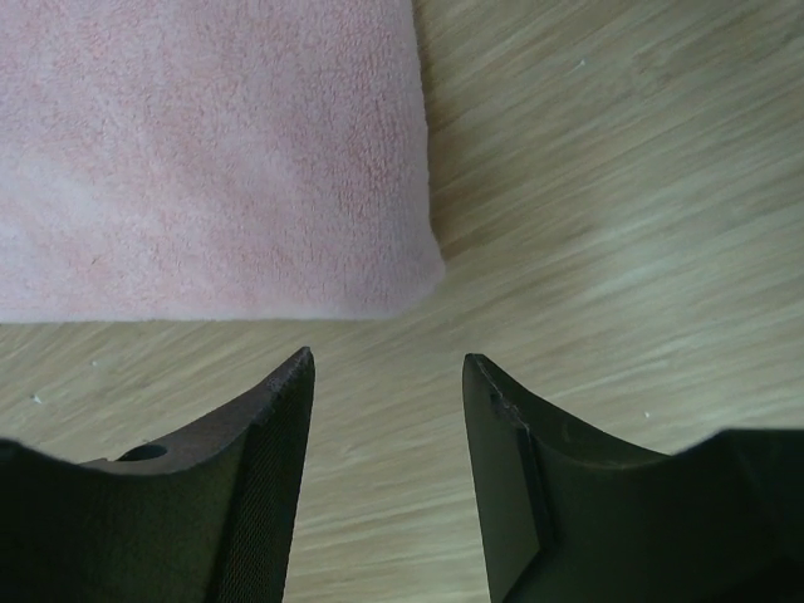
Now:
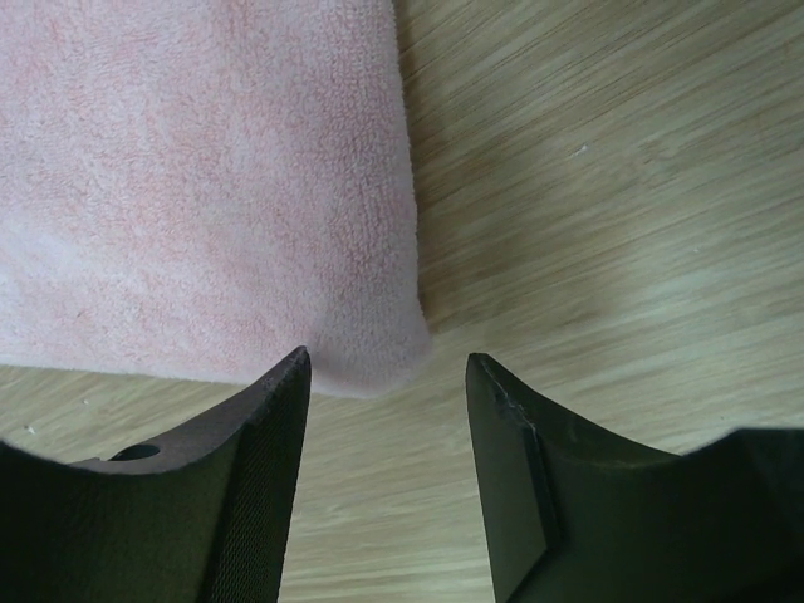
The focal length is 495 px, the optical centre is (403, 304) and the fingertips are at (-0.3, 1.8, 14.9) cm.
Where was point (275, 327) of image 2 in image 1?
[293, 254]
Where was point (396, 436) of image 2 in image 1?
[407, 368]
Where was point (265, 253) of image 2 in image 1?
[283, 179]
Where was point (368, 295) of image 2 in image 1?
[385, 210]
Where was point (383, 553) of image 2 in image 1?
[395, 490]
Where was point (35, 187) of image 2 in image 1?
[50, 129]
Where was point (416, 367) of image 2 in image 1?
[431, 283]
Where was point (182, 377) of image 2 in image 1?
[200, 317]
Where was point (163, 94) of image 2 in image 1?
[180, 26]
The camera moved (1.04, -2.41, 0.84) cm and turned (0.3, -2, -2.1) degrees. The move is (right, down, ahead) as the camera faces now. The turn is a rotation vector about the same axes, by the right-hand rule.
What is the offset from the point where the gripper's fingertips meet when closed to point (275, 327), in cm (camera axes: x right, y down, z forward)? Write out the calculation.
In image 1: (293, 254)
Lens distortion: small
Without the rotation = (293, 254) rotated by (-0.3, 2, 2.1) degrees = (313, 253)
Parallax in y = 253 - 327 = -74 px
Pixels from centre = 253 - 304 = -51 px
Depth = (focal length * move down - pixels from centre * move ahead) / parallax = (495 * (-2.41) - (-51) * 0.84) / (-74) = (-1192.95 - (-42.84)) / (-74) = -1150.11 / (-74) = 15.5 cm
Right of the camera = (x - centre x) * depth / focal length = (275 - 403) * 15.5 / 495 = -4.0 cm
Down from the camera = (y - centre y) * depth / focal length = (327 - 304) * 15.5 / 495 = 0.7 cm
From the fingertips = (right, down, depth) - fingertips = (-4.0, 0.7, 15.5) - (-0.3, 1.8, 14.9) = (-3.7, -1.1, 0.6) cm
Between the fingers? maybe
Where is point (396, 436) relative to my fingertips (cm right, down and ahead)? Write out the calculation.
In image 1: (407, 368)
Lens distortion: small
Without the rotation = (407, 368) rotated by (-0.3, 2, 2.1) degrees = (422, 371)
Parallax in y = 371 - 436 = -65 px
Pixels from centre = 371 - 304 = 67 px
Depth = (focal length * move down - pixels from centre * move ahead) / parallax = (495 * (-2.41) - 67 * 0.84) / (-65) = (-1192.95 - 56.28) / (-65) = -1249.23 / (-65) = 19.2 cm
Right of the camera = (x - centre x) * depth / focal length = (396 - 403) * 19.2 / 495 = -0.3 cm
Down from the camera = (y - centre y) * depth / focal length = (436 - 304) * 19.2 / 495 = 5.1 cm
From the fingertips = (right, down, depth) - fingertips = (-0.3, 5.1, 19.2) - (-0.3, 1.8, 14.9) = (0.0, 3.3, 4.3) cm
Between the fingers? no
